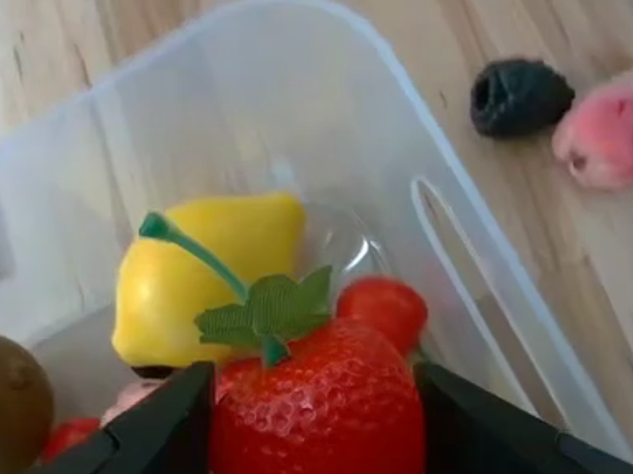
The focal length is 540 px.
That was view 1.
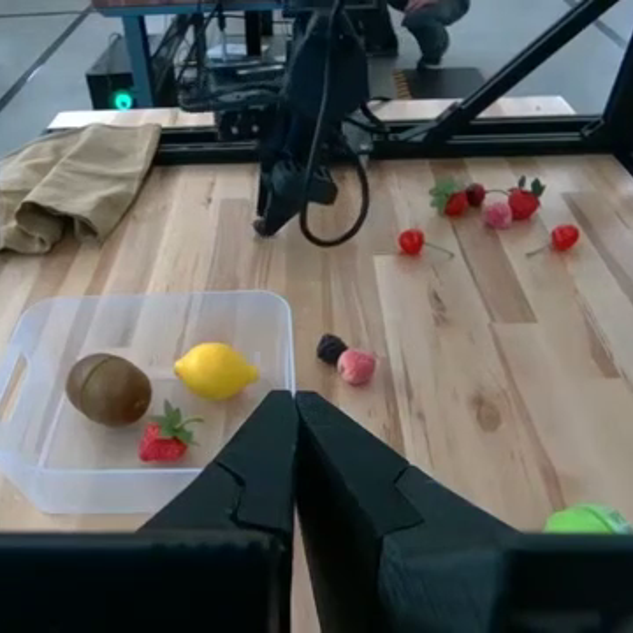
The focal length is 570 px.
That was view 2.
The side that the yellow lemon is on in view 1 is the left.
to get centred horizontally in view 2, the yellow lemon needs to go right.
